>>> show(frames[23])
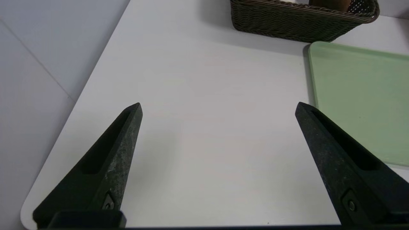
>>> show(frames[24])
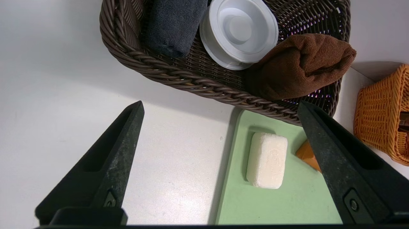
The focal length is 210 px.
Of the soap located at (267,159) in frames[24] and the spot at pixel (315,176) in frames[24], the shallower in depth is the soap located at (267,159) in frames[24].
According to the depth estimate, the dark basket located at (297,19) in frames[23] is 40 centimeters from the camera.
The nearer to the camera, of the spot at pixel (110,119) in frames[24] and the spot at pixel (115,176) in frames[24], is the spot at pixel (115,176) in frames[24].
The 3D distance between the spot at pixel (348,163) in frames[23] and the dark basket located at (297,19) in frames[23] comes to 41 centimeters.
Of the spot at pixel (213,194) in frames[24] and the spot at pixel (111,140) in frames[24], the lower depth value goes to the spot at pixel (111,140) in frames[24].
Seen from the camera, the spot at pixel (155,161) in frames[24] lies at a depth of 27 centimeters.
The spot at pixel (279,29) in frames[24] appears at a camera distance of 35 centimeters.
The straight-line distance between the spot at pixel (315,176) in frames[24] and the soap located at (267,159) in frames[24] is 16 centimeters.
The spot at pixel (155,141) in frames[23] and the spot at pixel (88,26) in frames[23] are 25 centimeters apart.
